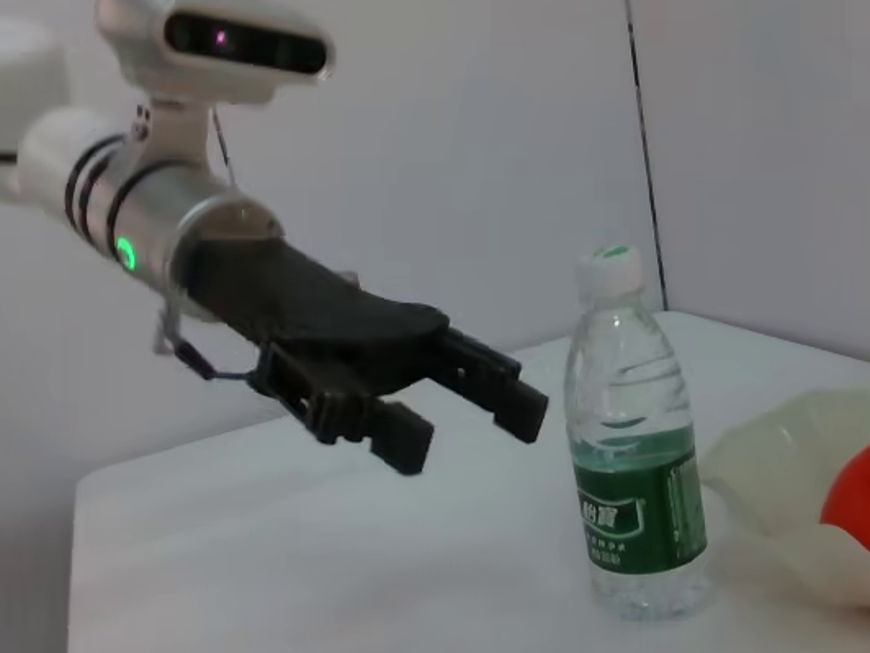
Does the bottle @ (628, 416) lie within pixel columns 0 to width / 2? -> no
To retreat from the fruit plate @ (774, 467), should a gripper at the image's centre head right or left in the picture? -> left
